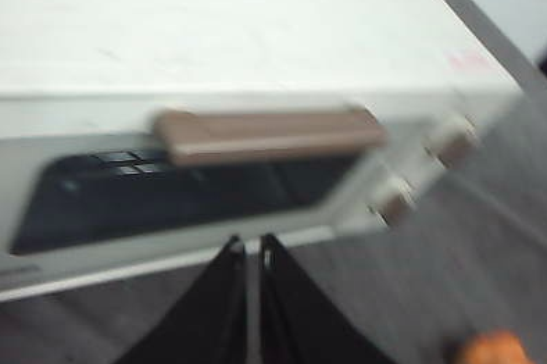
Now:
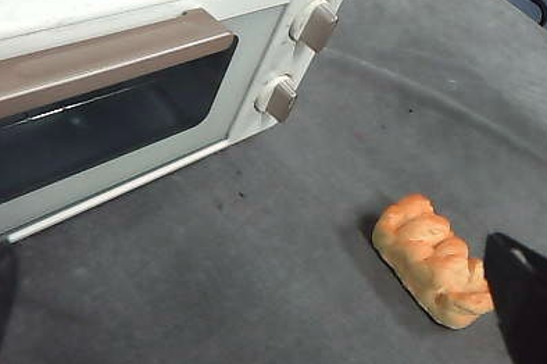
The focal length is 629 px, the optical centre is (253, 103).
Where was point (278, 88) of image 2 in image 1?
[397, 193]
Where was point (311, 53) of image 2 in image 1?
[441, 168]
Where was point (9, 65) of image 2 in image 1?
[202, 121]
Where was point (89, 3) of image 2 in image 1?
[275, 80]
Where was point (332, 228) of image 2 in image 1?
[414, 345]
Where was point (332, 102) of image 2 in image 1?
[434, 218]
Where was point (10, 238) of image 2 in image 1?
[124, 271]
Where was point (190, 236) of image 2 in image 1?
hidden
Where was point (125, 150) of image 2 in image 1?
[246, 217]
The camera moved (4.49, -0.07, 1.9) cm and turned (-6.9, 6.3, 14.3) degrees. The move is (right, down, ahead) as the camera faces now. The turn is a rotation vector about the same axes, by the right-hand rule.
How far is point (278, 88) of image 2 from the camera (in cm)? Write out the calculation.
In image 1: (397, 193)
Lens distortion: small
Corrected for the turn = (397, 193) rotated by (6.9, -6.3, -14.3) degrees = (334, 88)
Disparity in x = 334 - 278 = 56 px
Pixels from centre = 334 - 253 = 81 px
Depth = (focal length * move right - pixels from centre * move ahead) / disparity = (629 * 4.49 - 81 * 1.9) / 56 = (2824.21 - 153.9) / 56 = 2670.31 / 56 = 47.7 cm
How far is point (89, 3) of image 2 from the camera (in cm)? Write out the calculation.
In image 1: (275, 80)
Lens distortion: small
Corrected for the turn = (275, 80) rotated by (6.9, -6.3, -14.3) degrees = (190, 8)
Disparity in x = 190 - 89 = 101 px
Pixels from centre = 190 - 253 = -63 px
Depth = (focal length * move right - pixels from centre * move ahead) / disparity = (629 * 4.49 - (-63) * 1.9) / 101 = (2824.21 - (-119.7)) / 101 = 2943.91 / 101 = 29.1 cm
